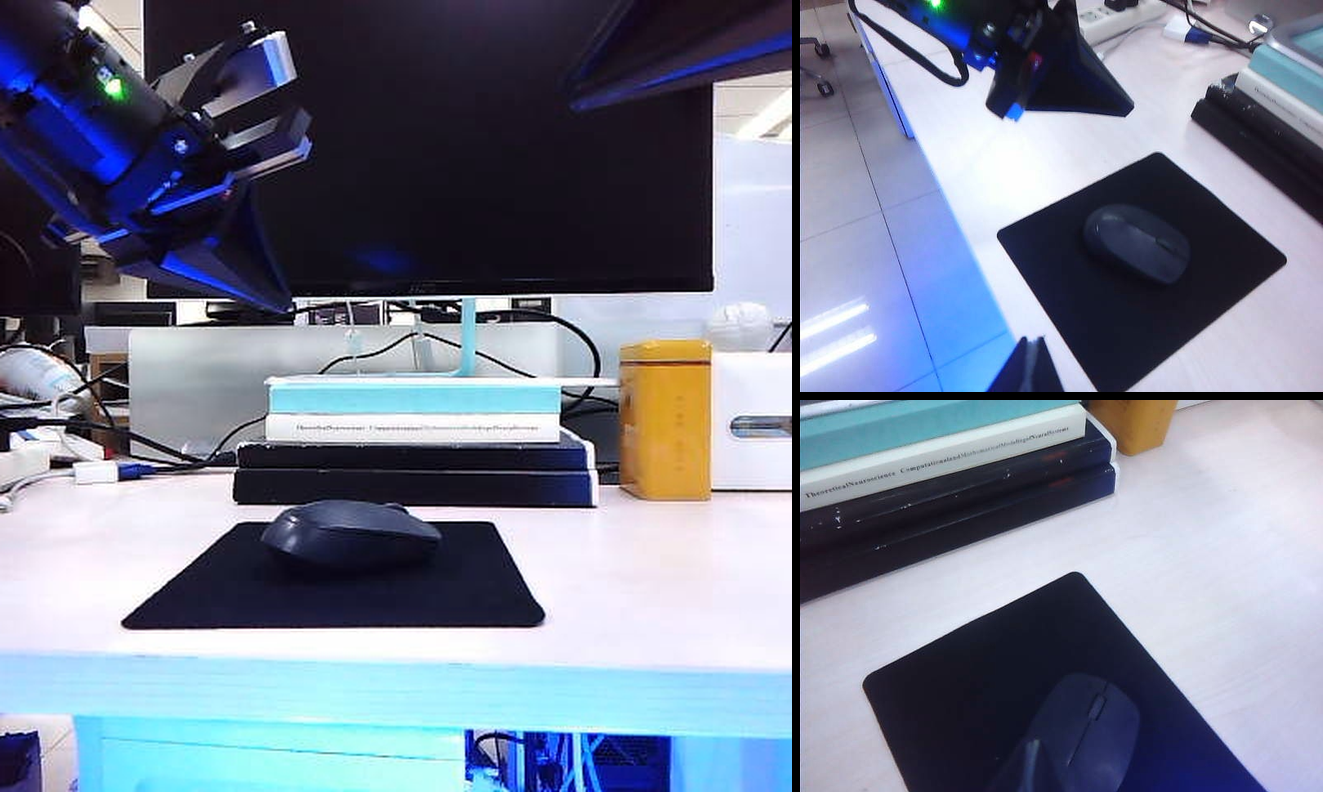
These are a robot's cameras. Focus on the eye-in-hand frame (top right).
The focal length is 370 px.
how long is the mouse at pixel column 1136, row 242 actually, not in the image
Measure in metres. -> I'd guess 0.096m.
